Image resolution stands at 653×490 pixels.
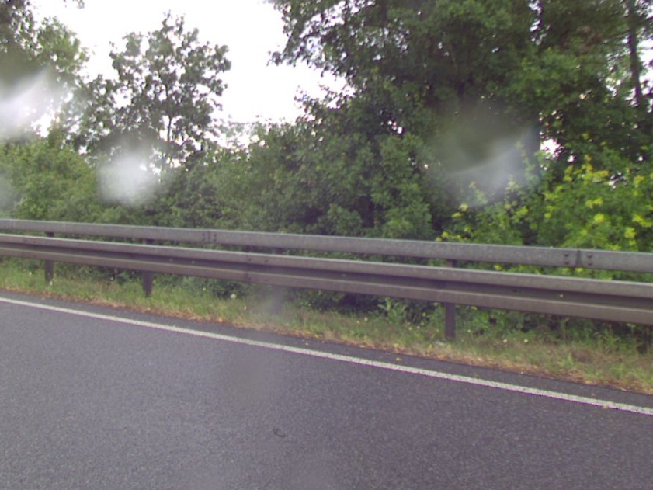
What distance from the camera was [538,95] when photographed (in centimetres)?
933

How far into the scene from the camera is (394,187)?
10096 millimetres

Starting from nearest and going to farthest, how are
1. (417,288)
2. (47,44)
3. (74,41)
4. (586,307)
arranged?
(586,307)
(417,288)
(47,44)
(74,41)

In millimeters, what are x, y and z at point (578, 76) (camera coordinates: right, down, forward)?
(2761, -1835, 9069)

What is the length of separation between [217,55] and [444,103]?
104 ft

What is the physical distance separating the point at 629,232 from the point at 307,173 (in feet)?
16.2

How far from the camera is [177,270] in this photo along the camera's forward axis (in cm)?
883

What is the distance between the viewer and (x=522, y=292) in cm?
686

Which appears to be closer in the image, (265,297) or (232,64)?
(265,297)

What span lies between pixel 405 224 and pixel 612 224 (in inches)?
84.7

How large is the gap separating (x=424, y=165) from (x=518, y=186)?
153 centimetres

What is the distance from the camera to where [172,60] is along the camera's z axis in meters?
43.8

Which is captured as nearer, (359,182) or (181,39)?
(359,182)

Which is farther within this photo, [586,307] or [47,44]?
[47,44]

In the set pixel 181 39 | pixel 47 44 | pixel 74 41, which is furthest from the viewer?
pixel 74 41

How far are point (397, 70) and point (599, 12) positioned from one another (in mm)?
2462

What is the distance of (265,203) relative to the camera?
36.1ft

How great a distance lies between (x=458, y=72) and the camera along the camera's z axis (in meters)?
10.3

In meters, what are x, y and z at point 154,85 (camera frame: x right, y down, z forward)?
(-10.35, -9.35, 45.32)

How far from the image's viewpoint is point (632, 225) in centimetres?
839

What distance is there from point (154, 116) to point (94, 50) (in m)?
9.35

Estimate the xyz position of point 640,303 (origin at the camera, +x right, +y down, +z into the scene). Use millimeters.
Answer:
(2296, 399, 6313)

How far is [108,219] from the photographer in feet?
39.6
